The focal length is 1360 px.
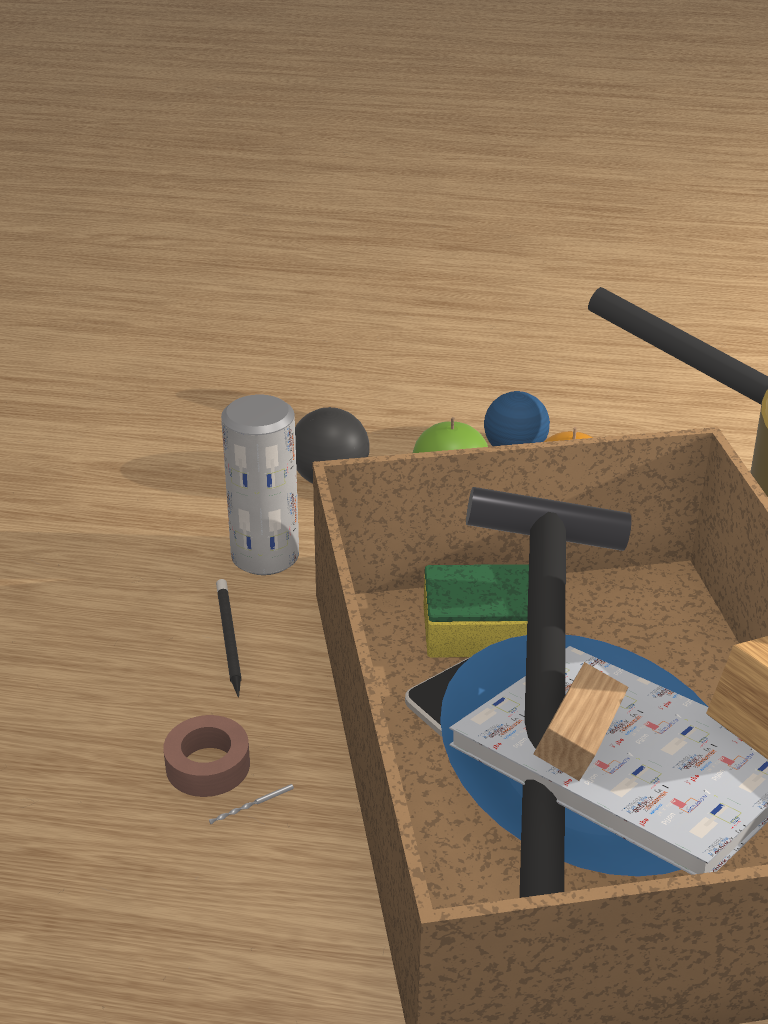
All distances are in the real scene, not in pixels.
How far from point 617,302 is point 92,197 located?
0.795 metres

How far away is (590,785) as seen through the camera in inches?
30.10

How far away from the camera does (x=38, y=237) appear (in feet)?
5.108

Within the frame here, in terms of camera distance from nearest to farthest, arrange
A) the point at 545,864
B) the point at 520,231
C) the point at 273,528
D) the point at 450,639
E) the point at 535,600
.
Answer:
the point at 545,864 < the point at 535,600 < the point at 450,639 < the point at 273,528 < the point at 520,231

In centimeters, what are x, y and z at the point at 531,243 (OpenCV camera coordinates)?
(16.9, -30.7, 155.5)

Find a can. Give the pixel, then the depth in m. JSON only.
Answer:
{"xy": [261, 483], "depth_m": 0.991}

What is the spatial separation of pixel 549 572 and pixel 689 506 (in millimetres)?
192

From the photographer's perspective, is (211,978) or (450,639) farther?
(450,639)

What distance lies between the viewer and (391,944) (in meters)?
0.756

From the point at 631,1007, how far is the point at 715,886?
3.70 inches

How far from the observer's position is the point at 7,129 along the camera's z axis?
1.848 metres

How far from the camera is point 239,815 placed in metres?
0.845

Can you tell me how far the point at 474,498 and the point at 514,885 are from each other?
0.261m

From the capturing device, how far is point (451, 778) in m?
0.868

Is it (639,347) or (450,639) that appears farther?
(639,347)

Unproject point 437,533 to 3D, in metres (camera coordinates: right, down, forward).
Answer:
(0.039, 0.016, 1.002)

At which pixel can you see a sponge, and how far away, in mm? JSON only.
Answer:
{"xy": [473, 607], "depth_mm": 947}

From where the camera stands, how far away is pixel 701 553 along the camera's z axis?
1.035 m

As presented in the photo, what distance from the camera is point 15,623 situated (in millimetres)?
995
